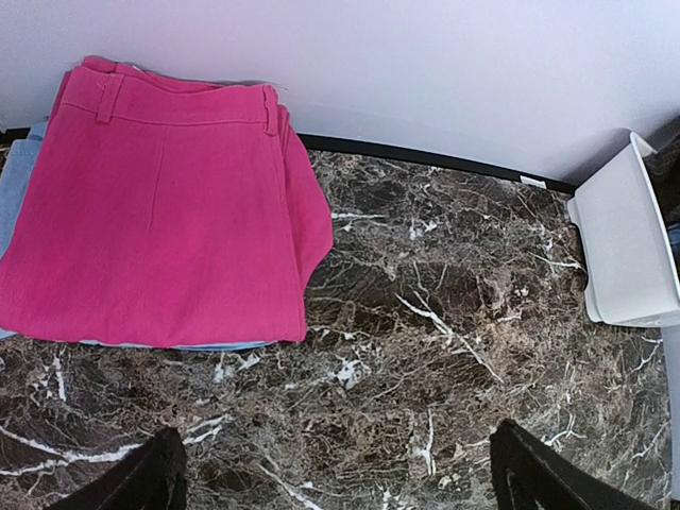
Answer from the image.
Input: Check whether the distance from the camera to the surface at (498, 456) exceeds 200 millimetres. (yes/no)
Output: No.
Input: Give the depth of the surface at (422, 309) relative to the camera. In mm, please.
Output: That's 373 millimetres.
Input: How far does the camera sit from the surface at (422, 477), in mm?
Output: Close to 310 millimetres.
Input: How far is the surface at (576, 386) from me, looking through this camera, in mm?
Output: The surface at (576, 386) sits about 407 millimetres away.
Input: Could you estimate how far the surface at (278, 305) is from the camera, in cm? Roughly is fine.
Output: It's about 27 centimetres away.
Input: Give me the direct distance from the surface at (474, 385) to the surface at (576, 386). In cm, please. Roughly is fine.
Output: My estimate is 20 centimetres.
